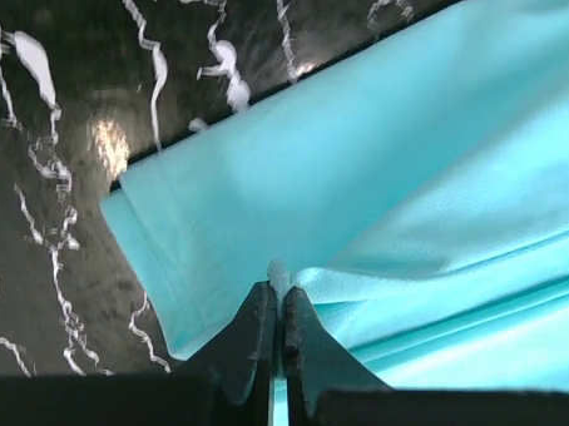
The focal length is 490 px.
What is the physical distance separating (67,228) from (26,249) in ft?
0.06

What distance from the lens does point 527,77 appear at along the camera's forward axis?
19.7 cm

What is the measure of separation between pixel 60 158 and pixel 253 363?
5.72 inches

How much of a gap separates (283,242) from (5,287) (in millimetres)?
121

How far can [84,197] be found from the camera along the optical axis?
20.0 centimetres

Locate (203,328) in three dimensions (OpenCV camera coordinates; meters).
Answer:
(-0.034, 0.049, 0.204)

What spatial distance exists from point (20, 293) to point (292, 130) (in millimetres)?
137

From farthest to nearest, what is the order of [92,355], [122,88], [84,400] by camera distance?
[92,355] > [122,88] > [84,400]

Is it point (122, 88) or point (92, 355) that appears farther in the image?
point (92, 355)

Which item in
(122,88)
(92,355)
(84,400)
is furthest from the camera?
(92,355)

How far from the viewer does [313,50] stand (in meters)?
0.19

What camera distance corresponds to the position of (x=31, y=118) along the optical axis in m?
0.19

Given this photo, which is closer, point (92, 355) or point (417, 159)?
point (417, 159)

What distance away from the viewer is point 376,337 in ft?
0.71

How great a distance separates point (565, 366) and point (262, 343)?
219 mm

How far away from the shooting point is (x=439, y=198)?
0.20 m

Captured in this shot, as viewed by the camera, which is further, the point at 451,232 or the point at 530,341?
the point at 530,341

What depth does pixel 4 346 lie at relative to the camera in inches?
8.56

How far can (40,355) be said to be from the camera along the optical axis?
0.22m

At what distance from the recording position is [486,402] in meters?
0.03

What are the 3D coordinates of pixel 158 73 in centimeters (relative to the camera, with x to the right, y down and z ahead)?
(-4.8, -5.3, 18.9)

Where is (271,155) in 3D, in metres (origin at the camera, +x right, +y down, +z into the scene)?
(-0.005, -0.023, 0.200)

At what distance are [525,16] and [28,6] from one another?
7.35 inches
